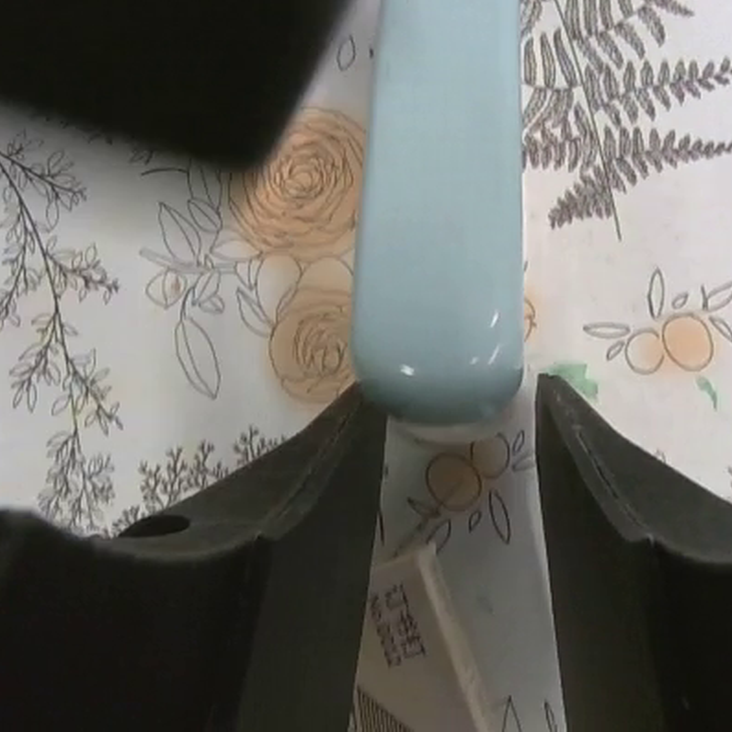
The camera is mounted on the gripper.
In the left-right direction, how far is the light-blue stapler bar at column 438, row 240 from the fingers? Left 0.003 m.
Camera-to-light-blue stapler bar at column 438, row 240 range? 0.119 m.
